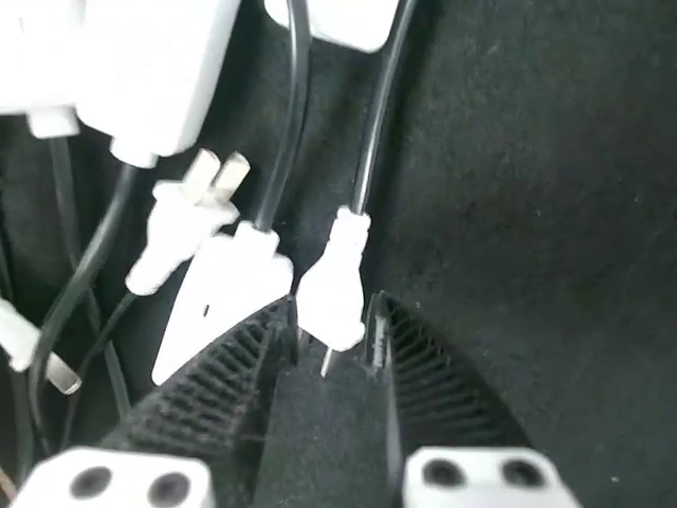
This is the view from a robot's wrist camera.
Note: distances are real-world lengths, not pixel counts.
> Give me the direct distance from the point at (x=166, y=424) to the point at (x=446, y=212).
95 millimetres.
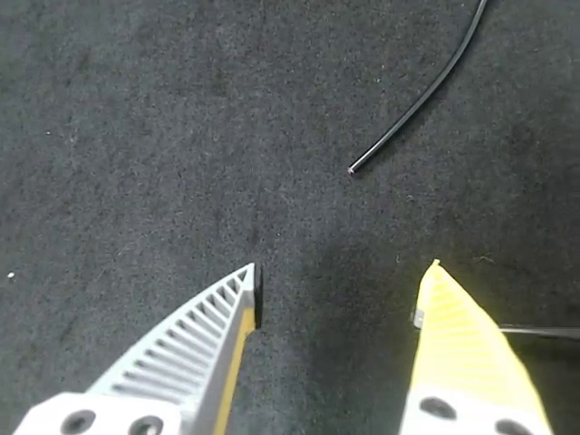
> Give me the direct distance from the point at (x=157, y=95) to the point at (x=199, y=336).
120 millimetres.
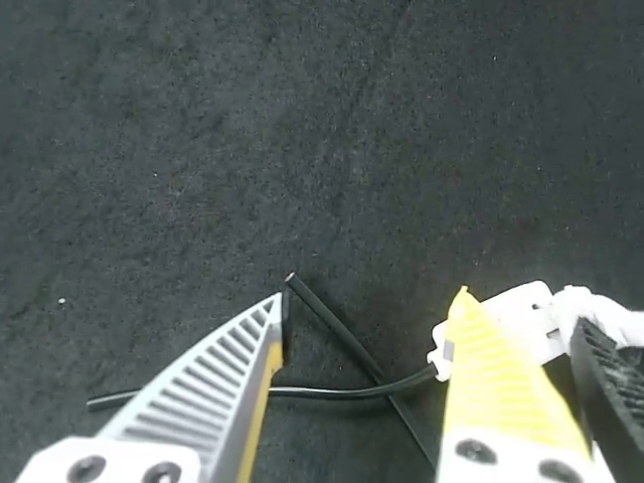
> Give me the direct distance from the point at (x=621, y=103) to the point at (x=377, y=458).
212 millimetres.
